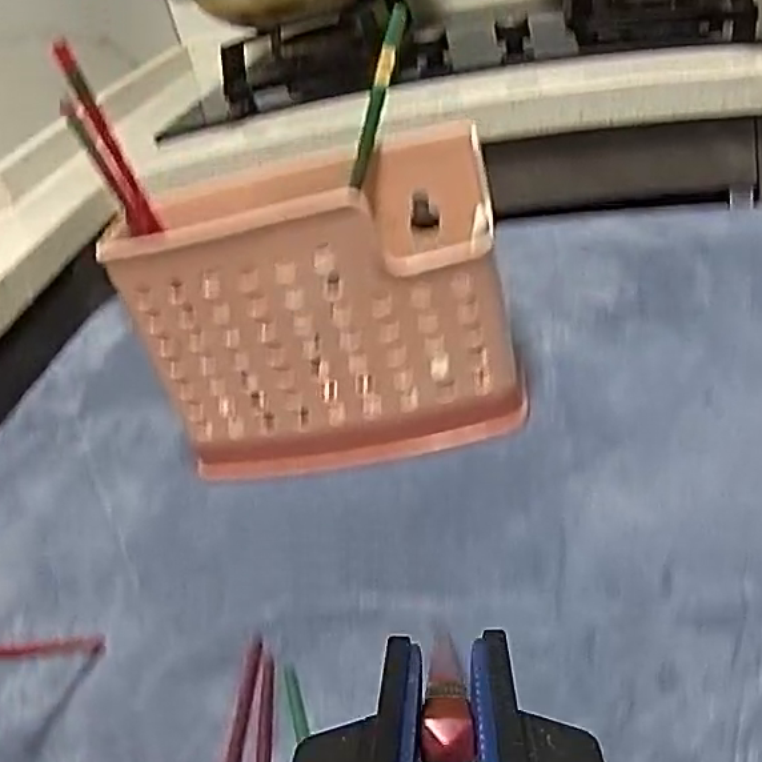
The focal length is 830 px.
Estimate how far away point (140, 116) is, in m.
1.03
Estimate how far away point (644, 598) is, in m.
0.33
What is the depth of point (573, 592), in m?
0.34
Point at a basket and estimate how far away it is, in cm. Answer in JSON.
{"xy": [321, 325], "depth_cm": 38.3}
